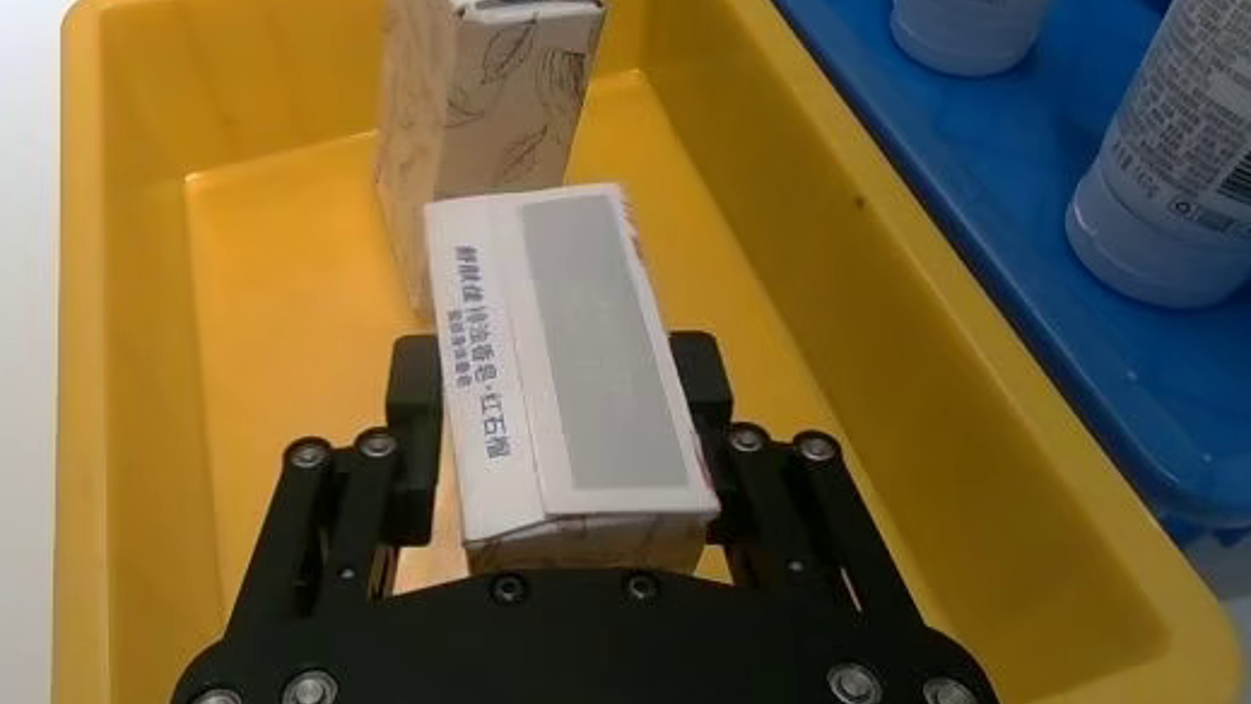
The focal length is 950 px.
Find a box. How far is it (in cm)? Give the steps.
Position in the image: (562, 399)
Edge pixels: (443, 397), (676, 372)
Span in the image = sqrt((676 - 443)**2 + (397 - 372)**2) = 234 px
True span ~ 3.6 cm
Distance = focal length * true span / span in the image = 950 * 3.6 / 234 = 14.6 cm
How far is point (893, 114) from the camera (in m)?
0.215
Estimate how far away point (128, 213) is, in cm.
23.0
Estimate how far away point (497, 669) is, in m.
0.103
